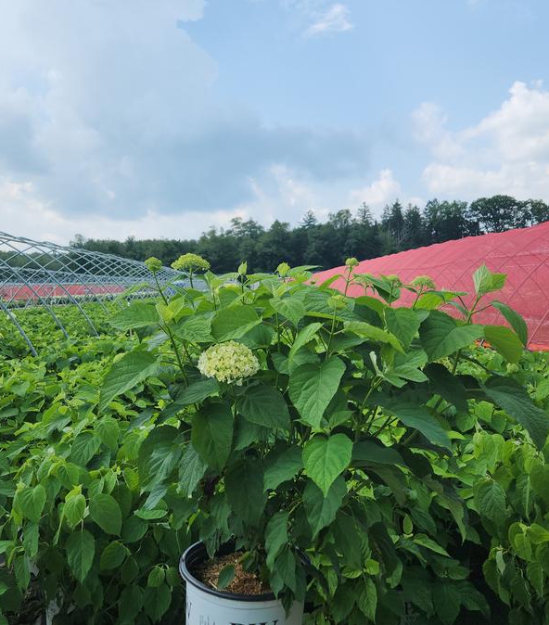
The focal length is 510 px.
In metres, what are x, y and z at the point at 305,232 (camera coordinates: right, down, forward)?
(3.97, -10.31, 65.36)

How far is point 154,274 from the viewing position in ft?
5.08

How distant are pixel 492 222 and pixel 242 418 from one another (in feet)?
251

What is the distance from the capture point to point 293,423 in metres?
1.50

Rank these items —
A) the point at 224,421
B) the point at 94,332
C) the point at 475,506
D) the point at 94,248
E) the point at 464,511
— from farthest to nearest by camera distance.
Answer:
the point at 94,248
the point at 94,332
the point at 475,506
the point at 464,511
the point at 224,421

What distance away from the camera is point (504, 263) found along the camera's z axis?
11812mm

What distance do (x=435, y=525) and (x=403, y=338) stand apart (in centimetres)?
126

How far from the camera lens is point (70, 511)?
174cm

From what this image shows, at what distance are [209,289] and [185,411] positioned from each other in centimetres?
44

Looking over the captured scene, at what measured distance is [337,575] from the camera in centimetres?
161

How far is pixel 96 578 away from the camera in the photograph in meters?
1.87

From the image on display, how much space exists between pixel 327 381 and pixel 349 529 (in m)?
0.47

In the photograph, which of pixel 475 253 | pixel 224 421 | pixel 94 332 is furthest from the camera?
pixel 475 253

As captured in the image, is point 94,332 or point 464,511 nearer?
point 464,511

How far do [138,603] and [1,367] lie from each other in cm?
297

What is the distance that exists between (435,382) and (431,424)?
0.57 ft

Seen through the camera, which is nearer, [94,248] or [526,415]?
[526,415]

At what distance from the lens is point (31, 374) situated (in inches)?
137

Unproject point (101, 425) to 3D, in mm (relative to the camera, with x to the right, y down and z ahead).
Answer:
(-681, 443, 2012)

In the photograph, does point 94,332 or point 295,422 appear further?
point 94,332

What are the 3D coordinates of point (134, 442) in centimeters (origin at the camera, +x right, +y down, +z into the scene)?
(-52, 48, 190)

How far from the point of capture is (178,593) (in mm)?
2027

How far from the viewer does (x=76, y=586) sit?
2.01 meters
